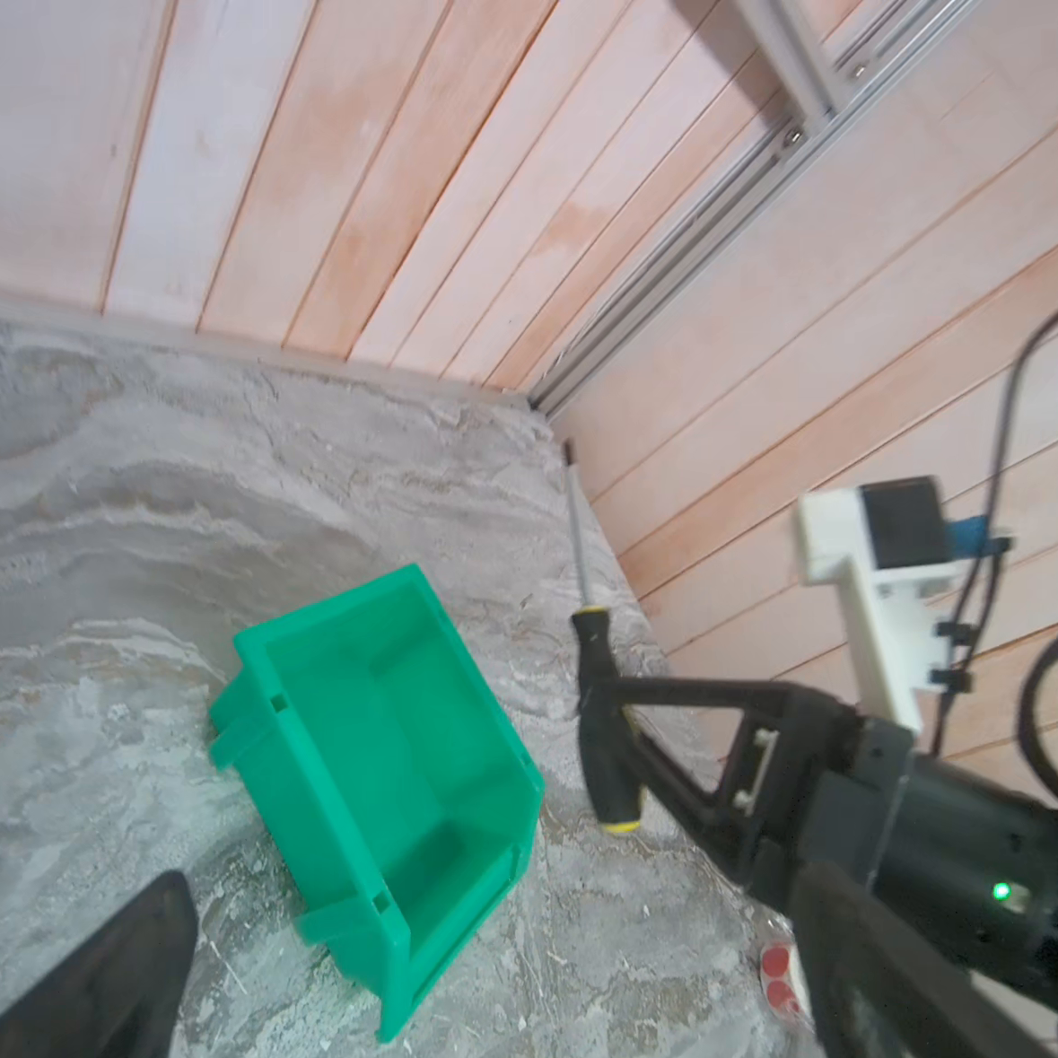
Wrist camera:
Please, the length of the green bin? 0.181m
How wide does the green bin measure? 0.128m
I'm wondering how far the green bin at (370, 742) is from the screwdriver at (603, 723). 0.187m
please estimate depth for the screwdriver 0.229m
